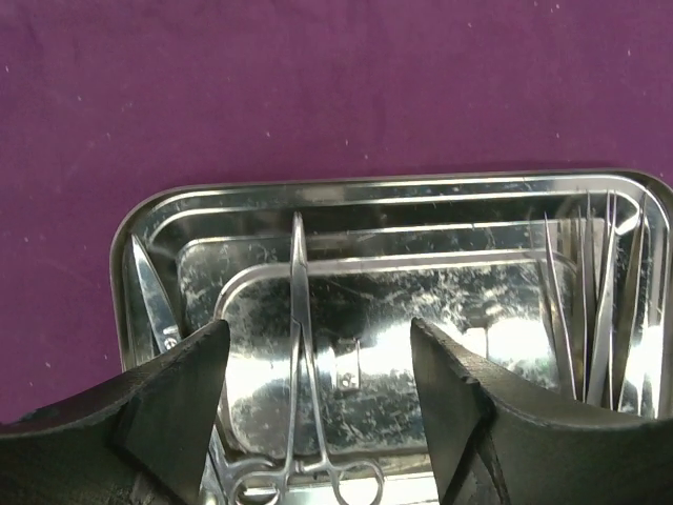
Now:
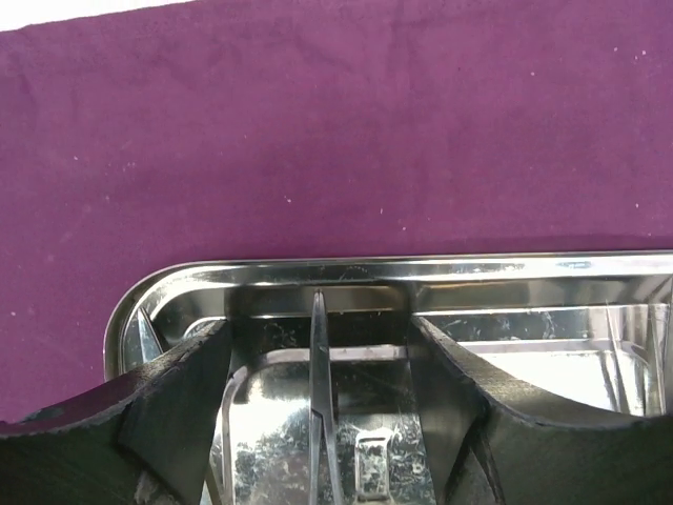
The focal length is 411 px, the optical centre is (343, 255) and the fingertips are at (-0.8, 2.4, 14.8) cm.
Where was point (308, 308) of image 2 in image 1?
[288, 230]
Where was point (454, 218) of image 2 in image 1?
[408, 148]
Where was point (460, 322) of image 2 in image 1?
[416, 238]
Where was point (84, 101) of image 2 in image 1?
[85, 48]
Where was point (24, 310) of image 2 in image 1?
[36, 236]
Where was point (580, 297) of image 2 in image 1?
[515, 214]
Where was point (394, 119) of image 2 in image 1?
[355, 64]
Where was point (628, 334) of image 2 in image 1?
[555, 245]
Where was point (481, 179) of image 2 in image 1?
[429, 115]
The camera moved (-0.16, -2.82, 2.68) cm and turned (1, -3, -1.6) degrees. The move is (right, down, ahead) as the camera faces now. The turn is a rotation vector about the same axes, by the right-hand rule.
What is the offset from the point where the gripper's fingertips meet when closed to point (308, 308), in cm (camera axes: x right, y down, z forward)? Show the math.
Same point in image 1: (288, 230)
Lens distortion: small
Corrected for the turn = (288, 230) rotated by (-1, 3, 1.6) degrees = (310, 236)
Shift in y = 236 - 308 = -72 px
Pixels from centre = 236 - 255 = -19 px
Depth = (focal length × move down - pixels from centre × move ahead) / shift = (411 × (-2.82) - (-19) × 2.68) / (-72) = (-1159.02 - (-50.92)) / (-72) = -1108.1 / (-72) = 15.4 cm
Right of the camera = (x - centre x) × depth / focal length = (308 - 343) × 15.4 / 411 = -1.3 cm
Down from the camera = (y - centre y) × depth / focal length = (308 - 255) × 15.4 / 411 = 2.0 cm
Offset = (right, down, depth) - fingertips = (-1.3, 2.0, 15.4) - (-0.8, 2.4, 14.8) = (-0.5, -0.4, 0.6) cm
Between the fingers? maybe
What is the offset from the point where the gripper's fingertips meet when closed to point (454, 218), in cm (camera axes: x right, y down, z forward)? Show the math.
Same point in image 1: (408, 148)
Lens distortion: small
Corrected for the turn = (408, 148) rotated by (-1, 3, 1.6) degrees = (433, 157)
Shift in y = 157 - 218 = -61 px
Pixels from centre = 157 - 255 = -98 px
Depth = (focal length × move down - pixels from centre × move ahead) / shift = (411 × (-2.82) - (-98) × 2.68) / (-61) = (-1159.02 - (-262.64)) / (-61) = -896.38 / (-61) = 14.7 cm
Right of the camera = (x - centre x) × depth / focal length = (454 - 343) × 14.7 / 411 = 4.0 cm
Down from the camera = (y - centre y) × depth / focal length = (218 - 255) × 14.7 / 411 = -1.3 cm
Offset = (right, down, depth) - fingertips = (4.0, -1.3, 14.7) - (-0.8, 2.4, 14.8) = (4.8, -3.7, -0.1) cm
Between the fingers? no
